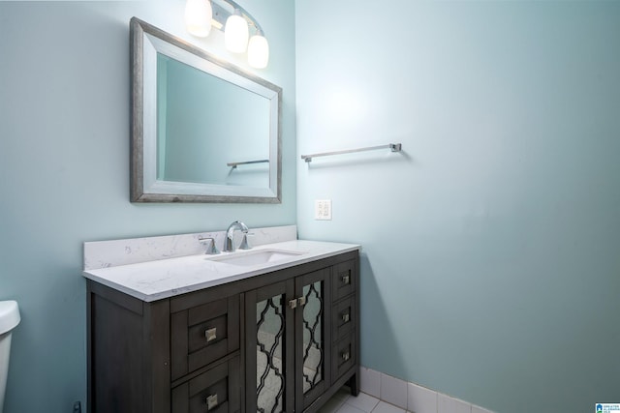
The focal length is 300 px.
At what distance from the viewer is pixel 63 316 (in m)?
0.99

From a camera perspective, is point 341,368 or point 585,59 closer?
point 585,59

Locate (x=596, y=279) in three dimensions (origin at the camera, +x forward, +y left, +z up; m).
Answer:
(1.09, -1.05, -0.27)

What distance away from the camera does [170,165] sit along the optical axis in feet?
4.11

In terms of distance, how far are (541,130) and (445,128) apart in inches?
14.1

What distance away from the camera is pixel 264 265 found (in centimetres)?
105

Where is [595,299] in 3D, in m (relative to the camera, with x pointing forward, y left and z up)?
(1.09, -1.05, -0.34)

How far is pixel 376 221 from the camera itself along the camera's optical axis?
1580 millimetres

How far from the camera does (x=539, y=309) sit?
3.90 ft

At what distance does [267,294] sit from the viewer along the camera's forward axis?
1.05m

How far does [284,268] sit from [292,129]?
41.6 inches

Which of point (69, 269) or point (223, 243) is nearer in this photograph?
point (69, 269)

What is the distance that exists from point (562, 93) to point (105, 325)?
1.81 metres

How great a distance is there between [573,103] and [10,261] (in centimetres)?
198

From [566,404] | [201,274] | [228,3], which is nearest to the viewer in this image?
[201,274]

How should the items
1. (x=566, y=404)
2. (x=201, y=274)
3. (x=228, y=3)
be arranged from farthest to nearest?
(x=228, y=3), (x=566, y=404), (x=201, y=274)

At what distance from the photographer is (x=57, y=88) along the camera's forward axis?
3.19 ft

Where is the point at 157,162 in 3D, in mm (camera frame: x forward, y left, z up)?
(1205, 619, 181)

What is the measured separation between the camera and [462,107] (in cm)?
134

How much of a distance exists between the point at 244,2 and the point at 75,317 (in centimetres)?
165

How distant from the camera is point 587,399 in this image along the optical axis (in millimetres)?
1097

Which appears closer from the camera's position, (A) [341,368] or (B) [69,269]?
(B) [69,269]

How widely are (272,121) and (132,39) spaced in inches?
30.2
